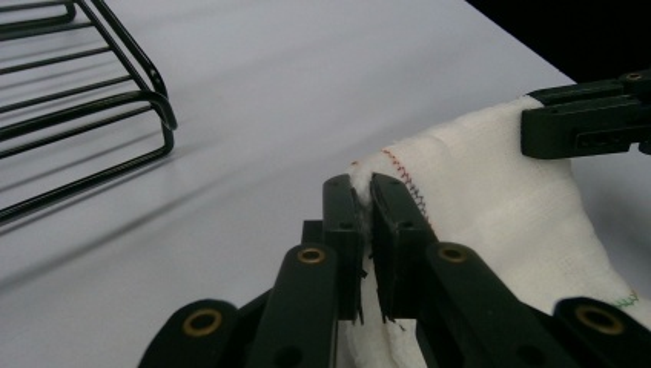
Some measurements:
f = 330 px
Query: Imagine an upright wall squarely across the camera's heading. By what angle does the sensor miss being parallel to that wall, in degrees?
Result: 54 degrees
